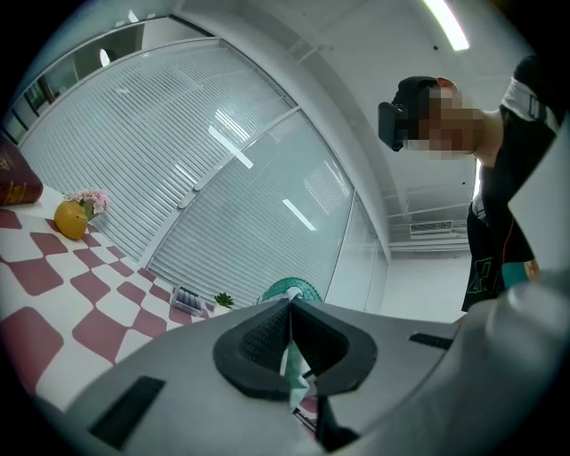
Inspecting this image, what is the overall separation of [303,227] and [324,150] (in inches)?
32.94

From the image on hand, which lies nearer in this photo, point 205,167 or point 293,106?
point 205,167

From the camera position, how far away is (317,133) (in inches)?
44.09

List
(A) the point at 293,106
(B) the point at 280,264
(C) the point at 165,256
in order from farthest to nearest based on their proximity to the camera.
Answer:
(A) the point at 293,106
(B) the point at 280,264
(C) the point at 165,256

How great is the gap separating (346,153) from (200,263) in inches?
68.41

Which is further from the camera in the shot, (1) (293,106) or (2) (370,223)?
(2) (370,223)

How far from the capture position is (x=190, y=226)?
1.592 feet

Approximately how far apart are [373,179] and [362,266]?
5.172 ft

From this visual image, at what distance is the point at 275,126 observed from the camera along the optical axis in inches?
31.78

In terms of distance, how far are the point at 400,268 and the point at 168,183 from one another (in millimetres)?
3602

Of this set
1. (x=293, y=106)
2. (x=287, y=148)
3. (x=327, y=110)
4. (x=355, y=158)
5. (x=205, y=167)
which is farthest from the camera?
(x=355, y=158)

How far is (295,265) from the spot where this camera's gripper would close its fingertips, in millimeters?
732

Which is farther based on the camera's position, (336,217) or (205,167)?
(336,217)

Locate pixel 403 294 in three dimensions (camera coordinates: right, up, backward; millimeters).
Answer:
(2253, -1257, -1960)

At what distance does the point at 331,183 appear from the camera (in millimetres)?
1165

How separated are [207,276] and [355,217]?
4.900ft

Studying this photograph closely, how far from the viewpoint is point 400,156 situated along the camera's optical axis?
61.84 inches

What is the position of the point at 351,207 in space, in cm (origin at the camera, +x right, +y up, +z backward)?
(70.7, 23.4, -136.9)

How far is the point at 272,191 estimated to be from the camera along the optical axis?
29.80 inches

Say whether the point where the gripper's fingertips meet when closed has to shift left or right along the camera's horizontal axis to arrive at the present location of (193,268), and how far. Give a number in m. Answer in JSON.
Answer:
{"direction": "left", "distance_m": 0.391}

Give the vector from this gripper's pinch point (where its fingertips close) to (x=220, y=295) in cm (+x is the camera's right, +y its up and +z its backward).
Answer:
(-24.8, -18.7, -32.4)

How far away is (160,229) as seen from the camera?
15.28 inches

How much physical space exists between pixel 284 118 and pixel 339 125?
1.040 meters

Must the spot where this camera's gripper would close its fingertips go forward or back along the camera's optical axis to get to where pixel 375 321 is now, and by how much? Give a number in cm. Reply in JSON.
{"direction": "back", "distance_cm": 5.0}

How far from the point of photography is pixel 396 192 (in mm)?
2049

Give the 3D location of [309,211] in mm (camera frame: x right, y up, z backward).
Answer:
(165, 127, -939)

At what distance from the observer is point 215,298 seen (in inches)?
16.40
